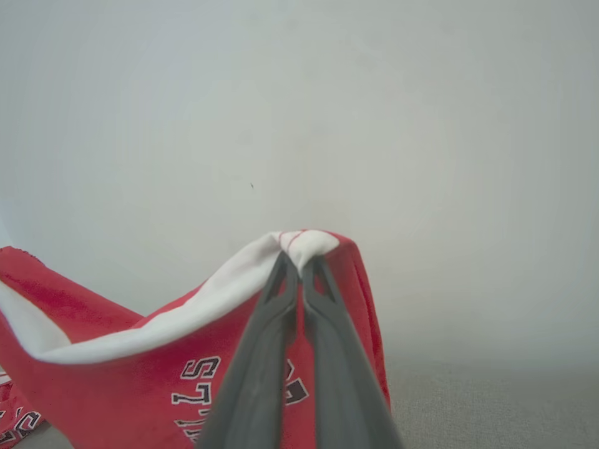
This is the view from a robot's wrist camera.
Which sits further from the lens, the spot at (527, 433) or the spot at (188, 221)?
The spot at (188, 221).
How far is the spot at (490, 351) from me, looking through this camera?
0.491 metres.
I want to know how far the spot at (234, 130) is from the camera.
0.574 metres.
Please report the distance between the lens and the spot at (584, 138).
0.369 metres.
Is the spot at (175, 193) less than 1 metre from the camera? Return a boolean.
True
Find the distance between the spot at (533, 115) and the camera.
0.386 metres.
